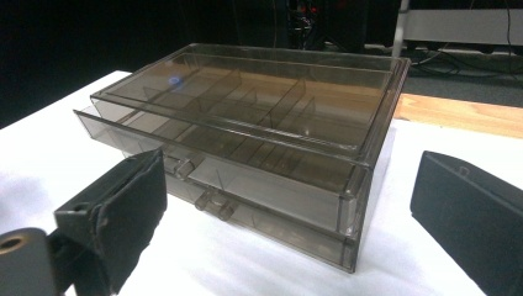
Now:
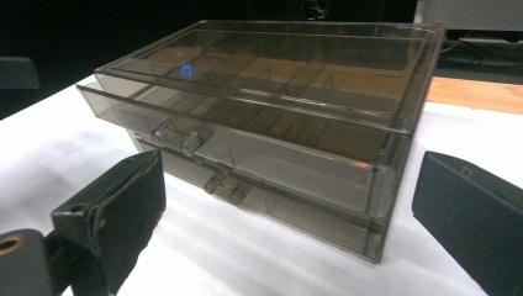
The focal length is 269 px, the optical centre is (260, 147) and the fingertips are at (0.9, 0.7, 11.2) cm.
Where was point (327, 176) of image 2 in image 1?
[303, 201]
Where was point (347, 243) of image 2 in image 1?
[325, 255]
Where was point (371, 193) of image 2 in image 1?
[340, 216]
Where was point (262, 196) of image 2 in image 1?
[248, 213]
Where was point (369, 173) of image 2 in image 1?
[337, 200]
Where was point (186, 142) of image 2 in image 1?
[180, 168]
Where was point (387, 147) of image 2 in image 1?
[352, 177]
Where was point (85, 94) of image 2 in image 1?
[82, 118]
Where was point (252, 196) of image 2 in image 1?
[239, 212]
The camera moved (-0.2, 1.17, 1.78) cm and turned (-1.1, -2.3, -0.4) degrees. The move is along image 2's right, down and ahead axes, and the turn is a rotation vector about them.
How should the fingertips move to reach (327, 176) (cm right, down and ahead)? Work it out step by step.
In image 1: (303, 201)
Lens distortion: small
With the camera's turn undone = (303, 201) rotated by (1.1, 2.3, 0.4) degrees = (314, 196)
Shift in y = 196 - 176 = 20 px
Pixels from centre = 196 - 147 = 49 px
Depth = (focal length * move down - pixels from centre * move ahead) / shift = (269 * 1.17 - 49 * 1.78) / 20 = (314.73 - 87.22) / 20 = 227.51 / 20 = 11.4 cm
Right of the camera = (x - centre x) * depth / focal length = (327 - 260) * 11.4 / 269 = 2.8 cm
Down from the camera = (y - centre y) * depth / focal length = (176 - 147) * 11.4 / 269 = 1.2 cm
From the fingertips = (right, down, depth) - fingertips = (2.8, 1.2, 11.4) - (0.9, 0.7, 11.2) = (1.9, 0.5, 0.2) cm
Between the fingers? yes
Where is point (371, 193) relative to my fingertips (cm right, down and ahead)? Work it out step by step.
In image 1: (340, 216)
Lens distortion: small
With the camera's turn undone = (340, 216) rotated by (1.1, 2.3, 0.4) degrees = (351, 212)
Shift in x = 351 - 371 = -20 px
Pixels from centre = 351 - 260 = 91 px
Depth = (focal length * move right - pixels from centre * move ahead) / shift = (269 * (-0.2) - 91 * 1.78) / (-20) = (-53.8 - 161.98) / (-20) = -215.78 / (-20) = 10.8 cm
Right of the camera = (x - centre x) * depth / focal length = (371 - 260) * 10.8 / 269 = 4.5 cm
Down from the camera = (y - centre y) * depth / focal length = (193 - 147) * 10.8 / 269 = 1.8 cm
From the fingertips = (right, down, depth) - fingertips = (4.5, 1.8, 10.8) - (0.9, 0.7, 11.2) = (3.6, 1.1, -0.4) cm
Between the fingers? maybe
